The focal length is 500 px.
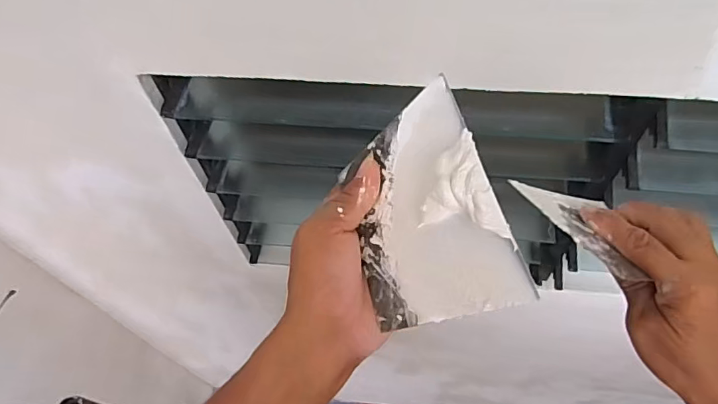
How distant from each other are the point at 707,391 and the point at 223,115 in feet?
2.347

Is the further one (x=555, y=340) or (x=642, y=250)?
(x=555, y=340)

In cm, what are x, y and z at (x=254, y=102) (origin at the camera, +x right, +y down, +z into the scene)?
(-17.2, -16.5, 83.0)

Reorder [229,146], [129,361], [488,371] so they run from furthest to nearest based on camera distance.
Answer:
[488,371], [129,361], [229,146]

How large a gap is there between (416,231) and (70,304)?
53.59 inches

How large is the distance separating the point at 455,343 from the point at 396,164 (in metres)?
1.938

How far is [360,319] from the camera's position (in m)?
0.300

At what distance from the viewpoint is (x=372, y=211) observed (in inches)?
12.74

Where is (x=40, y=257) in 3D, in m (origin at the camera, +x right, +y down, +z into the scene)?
(-0.749, 0.129, 1.192)

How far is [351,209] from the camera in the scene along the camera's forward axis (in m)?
0.308

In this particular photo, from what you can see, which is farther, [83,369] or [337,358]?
[83,369]

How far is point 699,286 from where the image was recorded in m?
0.302

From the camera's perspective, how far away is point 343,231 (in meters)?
0.302

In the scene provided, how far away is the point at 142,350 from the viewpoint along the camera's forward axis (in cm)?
185.0

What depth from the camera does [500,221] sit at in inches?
10.26

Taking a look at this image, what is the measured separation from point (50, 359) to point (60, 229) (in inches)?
18.47

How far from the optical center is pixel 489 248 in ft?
0.856

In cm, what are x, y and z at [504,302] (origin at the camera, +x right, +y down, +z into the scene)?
(7.4, 5.1, 25.0)

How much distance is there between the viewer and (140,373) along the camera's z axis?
6.042 ft

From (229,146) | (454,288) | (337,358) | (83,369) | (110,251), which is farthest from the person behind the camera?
(83,369)

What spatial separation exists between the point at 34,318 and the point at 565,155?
1.269 metres

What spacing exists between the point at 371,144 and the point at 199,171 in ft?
1.743

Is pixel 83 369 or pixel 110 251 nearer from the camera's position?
pixel 110 251
